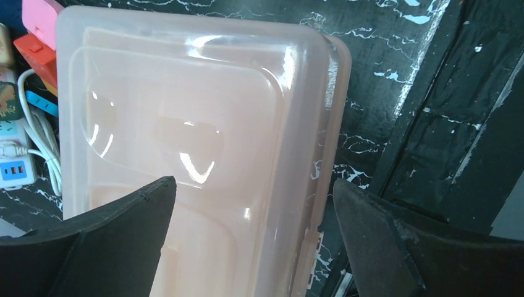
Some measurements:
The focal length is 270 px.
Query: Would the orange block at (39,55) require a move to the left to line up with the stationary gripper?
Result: no
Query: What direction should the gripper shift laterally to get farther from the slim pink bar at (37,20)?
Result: right
